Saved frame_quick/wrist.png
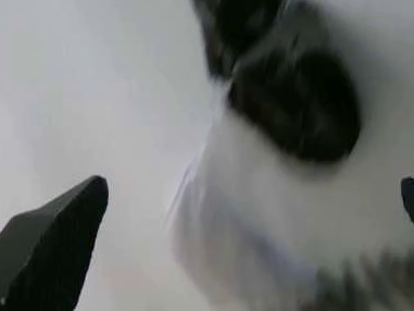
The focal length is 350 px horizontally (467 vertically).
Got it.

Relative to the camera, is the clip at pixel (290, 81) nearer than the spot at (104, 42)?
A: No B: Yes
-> B
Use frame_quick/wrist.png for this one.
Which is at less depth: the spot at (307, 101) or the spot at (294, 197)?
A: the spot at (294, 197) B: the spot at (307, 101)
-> B
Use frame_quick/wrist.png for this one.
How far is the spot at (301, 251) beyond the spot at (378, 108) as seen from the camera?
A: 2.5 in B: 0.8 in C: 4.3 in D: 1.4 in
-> A
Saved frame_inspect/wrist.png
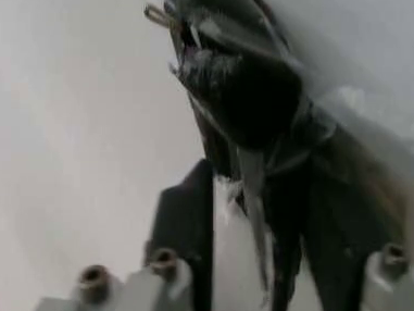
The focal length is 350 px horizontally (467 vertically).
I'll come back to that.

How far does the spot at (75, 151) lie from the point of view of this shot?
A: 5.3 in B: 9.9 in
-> B
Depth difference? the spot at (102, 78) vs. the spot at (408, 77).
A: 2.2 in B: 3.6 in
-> B
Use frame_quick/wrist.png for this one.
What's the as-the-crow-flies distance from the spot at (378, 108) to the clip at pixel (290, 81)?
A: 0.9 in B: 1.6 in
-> B
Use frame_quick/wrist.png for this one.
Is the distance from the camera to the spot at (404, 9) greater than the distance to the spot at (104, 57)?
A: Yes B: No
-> B
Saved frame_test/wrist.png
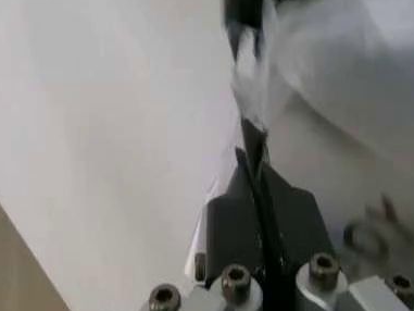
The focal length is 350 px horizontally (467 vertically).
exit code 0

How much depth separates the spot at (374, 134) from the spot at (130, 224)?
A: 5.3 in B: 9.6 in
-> B
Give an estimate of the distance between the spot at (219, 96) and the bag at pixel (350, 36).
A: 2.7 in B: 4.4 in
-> B
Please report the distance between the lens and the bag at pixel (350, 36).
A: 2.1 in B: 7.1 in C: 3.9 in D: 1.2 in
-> B
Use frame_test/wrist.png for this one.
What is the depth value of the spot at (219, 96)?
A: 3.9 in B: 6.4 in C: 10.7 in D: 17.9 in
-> C
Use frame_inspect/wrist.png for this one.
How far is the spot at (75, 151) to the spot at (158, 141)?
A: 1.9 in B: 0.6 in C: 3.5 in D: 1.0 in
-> C
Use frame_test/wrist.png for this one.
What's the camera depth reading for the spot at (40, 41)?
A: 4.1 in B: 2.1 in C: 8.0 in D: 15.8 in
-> D
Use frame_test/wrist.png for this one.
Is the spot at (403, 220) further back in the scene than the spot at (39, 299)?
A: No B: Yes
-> A
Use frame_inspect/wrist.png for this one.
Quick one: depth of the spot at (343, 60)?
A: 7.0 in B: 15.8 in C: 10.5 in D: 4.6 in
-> D
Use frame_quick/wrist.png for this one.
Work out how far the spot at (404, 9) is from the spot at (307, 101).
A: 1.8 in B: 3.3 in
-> A
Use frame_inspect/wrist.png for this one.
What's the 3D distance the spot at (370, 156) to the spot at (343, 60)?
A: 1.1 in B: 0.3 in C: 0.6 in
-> A
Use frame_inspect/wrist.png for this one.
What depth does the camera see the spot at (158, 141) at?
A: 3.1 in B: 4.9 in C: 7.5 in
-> C
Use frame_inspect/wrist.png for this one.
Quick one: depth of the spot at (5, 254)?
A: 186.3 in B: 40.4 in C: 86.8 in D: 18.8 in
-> D
